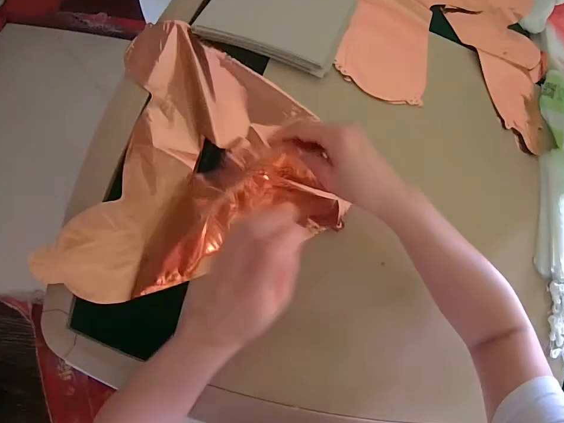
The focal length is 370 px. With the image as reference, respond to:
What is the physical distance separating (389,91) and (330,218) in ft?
0.686

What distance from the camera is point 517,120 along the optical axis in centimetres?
50.6

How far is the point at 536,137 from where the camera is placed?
1.676 feet

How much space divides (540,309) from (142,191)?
0.596 m

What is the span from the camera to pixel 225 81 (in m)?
0.435

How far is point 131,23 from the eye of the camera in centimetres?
122.0

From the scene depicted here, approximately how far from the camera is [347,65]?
48.8cm

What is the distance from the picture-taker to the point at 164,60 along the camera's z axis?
45.6 centimetres

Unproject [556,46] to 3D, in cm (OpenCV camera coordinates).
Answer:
(56.0, -33.8, 53.6)

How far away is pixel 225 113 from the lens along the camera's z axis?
1.378 feet

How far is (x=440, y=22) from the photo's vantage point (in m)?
0.545

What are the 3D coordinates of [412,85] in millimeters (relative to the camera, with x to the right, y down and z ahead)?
(192, -186, 492)

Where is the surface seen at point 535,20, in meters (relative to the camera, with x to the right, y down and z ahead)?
(0.529, -0.401, 0.553)

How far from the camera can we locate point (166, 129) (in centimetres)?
43.8
